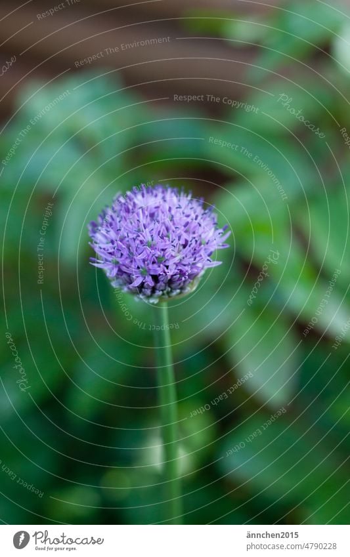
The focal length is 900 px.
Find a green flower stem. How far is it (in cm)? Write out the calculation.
Pixel: (168, 415)
Opposite edges: (160, 303), (174, 523)
Apparent size = sqrt((174 - 160)^2 + (523 - 303)^2) = 220 px
Actual size: about 11.5 cm
Distance from the camera = focal length * actual size / apparent size = 900 * 11.5 / 220 = 47.0 cm
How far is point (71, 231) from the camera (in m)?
0.548
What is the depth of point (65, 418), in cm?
63.7
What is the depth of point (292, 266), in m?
0.543
